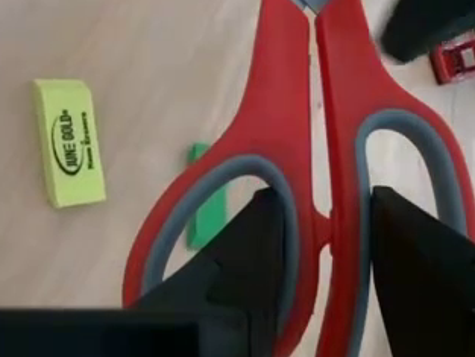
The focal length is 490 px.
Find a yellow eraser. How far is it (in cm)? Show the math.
Position in the image: (64, 97)
Edge pixels: (60, 81), (78, 204)
Span in the image = √((78 - 60)² + (204 - 81)²) = 124 px
Real span ≈ 4.7 cm
Distance = focal length · real span / span in the image = 490 · 4.7 / 124 = 18.6 cm
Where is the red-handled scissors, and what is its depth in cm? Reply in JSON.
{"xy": [263, 149], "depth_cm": 10.2}
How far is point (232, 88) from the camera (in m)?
0.265
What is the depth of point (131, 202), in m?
0.206
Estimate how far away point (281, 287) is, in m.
0.091
